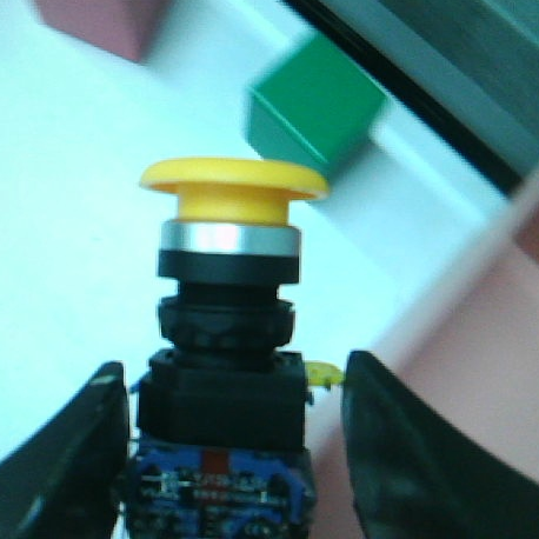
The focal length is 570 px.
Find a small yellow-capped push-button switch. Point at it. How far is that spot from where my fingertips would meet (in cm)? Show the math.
Where the fingertips would meet: pixel (243, 400), depth ≈ 11.7 cm
Small yellow-capped push-button switch: pixel (233, 191), depth ≈ 10.2 cm
Ahead = object depth - fingertip depth = 10.2 - 11.7 = -1.5 cm
Right of the fingertips ≈ -0.2 cm
Down from the fingertips ≈ -4.1 cm
Distance = √(ahead² + right² + down²) = √((-1.5)² + (-0.2)² + (-4.1)²) = 4.4 cm
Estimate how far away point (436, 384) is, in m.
0.28
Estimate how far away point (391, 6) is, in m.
0.27
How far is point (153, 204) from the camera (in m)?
0.29
